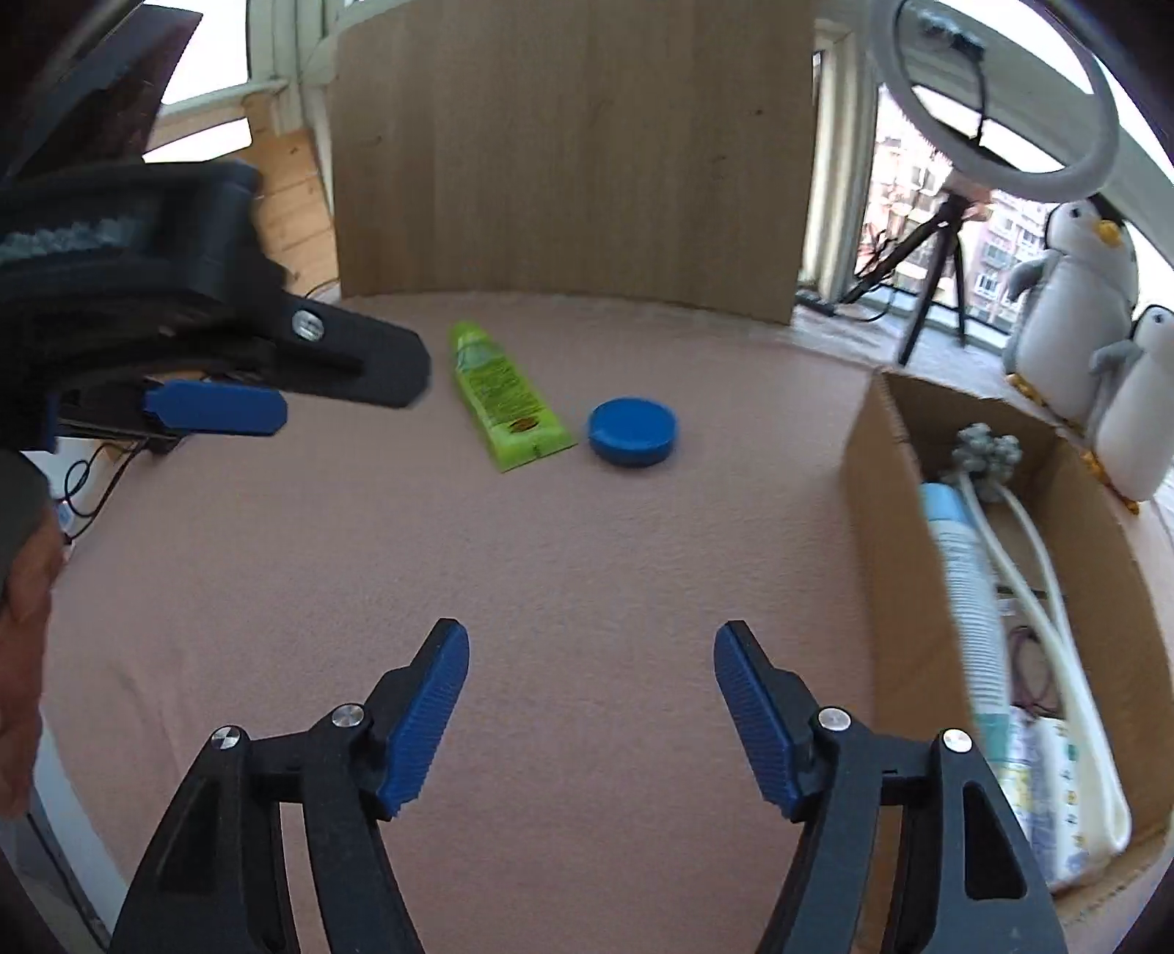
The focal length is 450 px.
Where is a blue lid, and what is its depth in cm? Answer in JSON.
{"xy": [633, 432], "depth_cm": 24.0}
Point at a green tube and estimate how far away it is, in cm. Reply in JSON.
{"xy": [519, 428], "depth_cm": 25.2}
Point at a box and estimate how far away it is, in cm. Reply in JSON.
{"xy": [907, 617], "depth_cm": 13.2}
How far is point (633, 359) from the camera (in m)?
0.32
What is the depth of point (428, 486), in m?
0.23
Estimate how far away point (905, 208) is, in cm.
31.6
